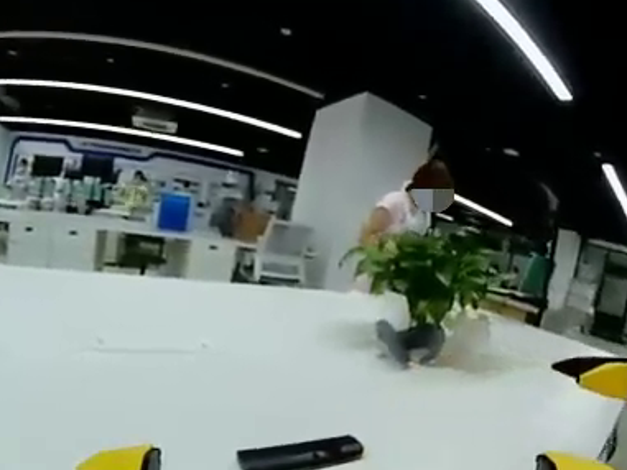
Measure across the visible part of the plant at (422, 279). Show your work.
Real span ≈ 30.3 cm
Opposite edges: (373, 281), (495, 278)
Span in pixels = sqrt((495 - 373)^2 + (281 - 278)^2) = 122 px
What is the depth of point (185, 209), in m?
2.693
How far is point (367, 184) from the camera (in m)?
3.038
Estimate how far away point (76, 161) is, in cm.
341.9
